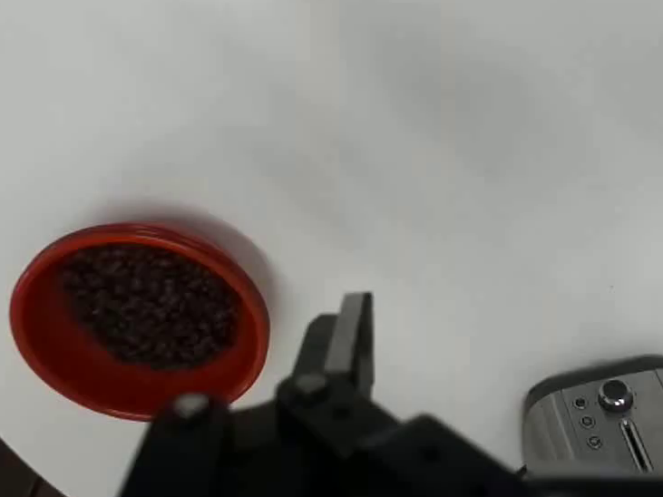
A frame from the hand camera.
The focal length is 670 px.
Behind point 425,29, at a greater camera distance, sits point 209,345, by 0.104 metres.
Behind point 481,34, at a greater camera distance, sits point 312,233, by 0.089 metres.
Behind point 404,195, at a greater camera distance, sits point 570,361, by 0.091 metres.
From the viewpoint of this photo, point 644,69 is 0.411 metres away.
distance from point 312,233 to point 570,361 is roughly 0.258 metres
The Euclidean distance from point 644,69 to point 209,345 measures 0.362 metres.
